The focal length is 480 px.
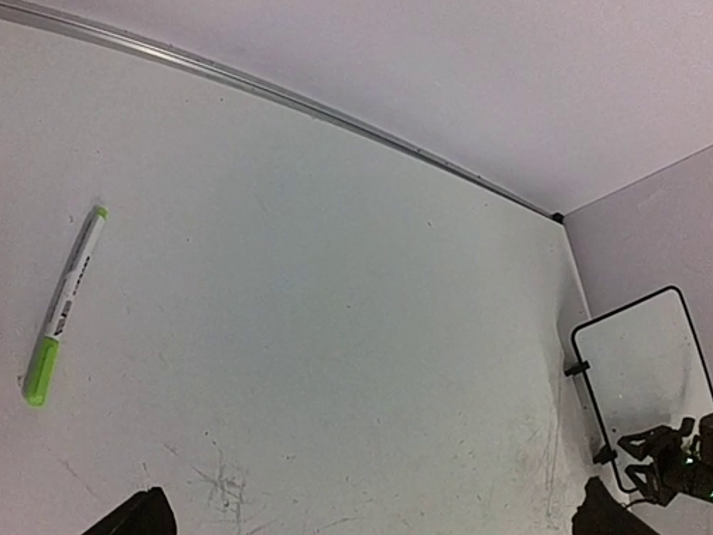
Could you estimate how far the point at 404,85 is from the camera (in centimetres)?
54.6

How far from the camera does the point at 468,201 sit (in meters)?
0.67

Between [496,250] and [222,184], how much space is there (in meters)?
0.42

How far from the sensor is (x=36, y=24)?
12.80 inches

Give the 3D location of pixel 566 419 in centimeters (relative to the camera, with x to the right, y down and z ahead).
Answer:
(31.5, 22.9, 65.0)

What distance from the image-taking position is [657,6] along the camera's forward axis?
41.9cm

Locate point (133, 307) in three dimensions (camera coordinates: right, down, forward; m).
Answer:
(-0.154, 0.027, 0.307)

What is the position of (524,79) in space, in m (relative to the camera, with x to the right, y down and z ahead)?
(0.209, -0.237, 0.547)

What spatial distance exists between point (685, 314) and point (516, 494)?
0.42 m

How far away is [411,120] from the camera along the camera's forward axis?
61.3 cm

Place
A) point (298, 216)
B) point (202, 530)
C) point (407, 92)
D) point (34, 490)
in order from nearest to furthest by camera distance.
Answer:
point (34, 490)
point (202, 530)
point (298, 216)
point (407, 92)

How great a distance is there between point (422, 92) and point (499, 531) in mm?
522

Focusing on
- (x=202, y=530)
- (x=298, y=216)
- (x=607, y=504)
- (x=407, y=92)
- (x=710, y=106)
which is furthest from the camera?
(x=710, y=106)

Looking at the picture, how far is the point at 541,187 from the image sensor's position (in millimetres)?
827

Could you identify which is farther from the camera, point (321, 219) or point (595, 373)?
point (595, 373)

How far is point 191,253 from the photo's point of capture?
1.157 feet

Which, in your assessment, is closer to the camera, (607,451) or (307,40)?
(307,40)

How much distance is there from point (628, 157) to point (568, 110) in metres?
0.23

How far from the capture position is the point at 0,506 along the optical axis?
0.652ft

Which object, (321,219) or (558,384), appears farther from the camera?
(558,384)

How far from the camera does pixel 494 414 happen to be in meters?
0.53

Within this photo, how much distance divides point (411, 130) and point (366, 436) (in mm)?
412

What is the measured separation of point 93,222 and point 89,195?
0.03 meters
